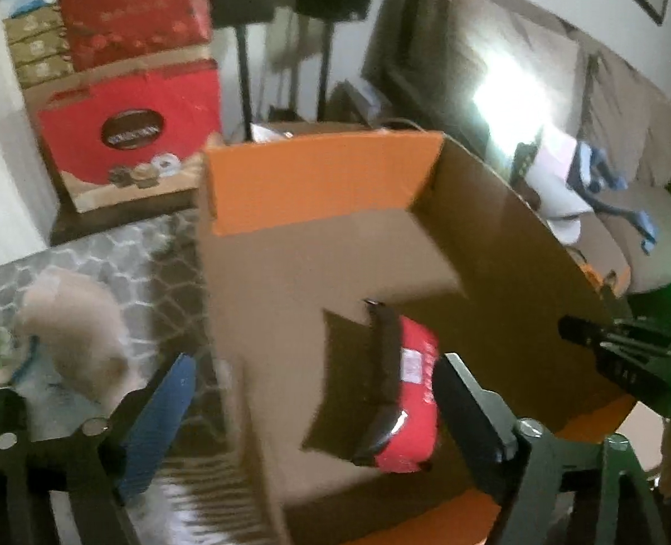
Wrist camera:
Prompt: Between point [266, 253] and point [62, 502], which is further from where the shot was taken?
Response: I'd go with point [266, 253].

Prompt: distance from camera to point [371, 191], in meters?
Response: It's 0.346 m away.

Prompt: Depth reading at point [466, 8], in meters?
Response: Roughly 0.659 m from the viewpoint.

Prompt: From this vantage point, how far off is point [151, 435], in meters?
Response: About 0.074 m.

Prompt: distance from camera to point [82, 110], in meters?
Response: That's 0.406 m.

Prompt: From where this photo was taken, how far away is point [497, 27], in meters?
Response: The camera is 0.687 m from point [497, 27].

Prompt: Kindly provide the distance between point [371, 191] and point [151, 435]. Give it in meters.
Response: My estimate is 0.311 m.

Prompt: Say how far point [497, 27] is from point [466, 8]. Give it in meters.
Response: Somewhere around 0.105 m.

